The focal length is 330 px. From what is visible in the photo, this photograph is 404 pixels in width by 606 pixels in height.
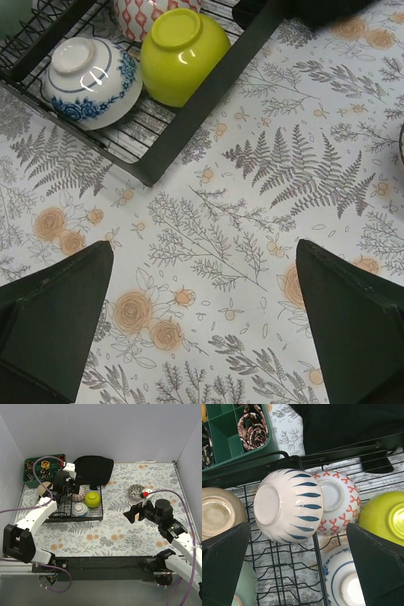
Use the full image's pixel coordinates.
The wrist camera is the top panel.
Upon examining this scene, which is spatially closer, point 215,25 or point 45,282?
point 45,282

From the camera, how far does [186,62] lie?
335mm

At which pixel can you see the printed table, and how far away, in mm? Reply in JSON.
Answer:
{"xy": [214, 211], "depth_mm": 348}

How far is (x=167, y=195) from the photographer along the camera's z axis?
0.366 metres

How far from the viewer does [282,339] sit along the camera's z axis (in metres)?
0.291

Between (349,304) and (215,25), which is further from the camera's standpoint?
(215,25)

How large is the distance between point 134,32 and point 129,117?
4.15 inches

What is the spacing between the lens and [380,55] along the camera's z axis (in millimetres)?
374

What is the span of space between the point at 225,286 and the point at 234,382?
8.4 centimetres

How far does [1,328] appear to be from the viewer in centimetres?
7.0

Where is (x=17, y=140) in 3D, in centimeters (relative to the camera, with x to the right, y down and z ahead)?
(-24.3, -8.1, 43.8)

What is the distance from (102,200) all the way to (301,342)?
0.255 metres

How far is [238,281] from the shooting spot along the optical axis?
0.317 metres

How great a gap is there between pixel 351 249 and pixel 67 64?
1.130 ft

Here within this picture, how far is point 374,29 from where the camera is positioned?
388mm

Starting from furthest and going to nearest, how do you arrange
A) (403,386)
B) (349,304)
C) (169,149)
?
1. (169,149)
2. (349,304)
3. (403,386)

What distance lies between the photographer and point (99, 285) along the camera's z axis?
0.131 metres

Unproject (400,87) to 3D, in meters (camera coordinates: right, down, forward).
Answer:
(0.217, -0.125, 0.355)
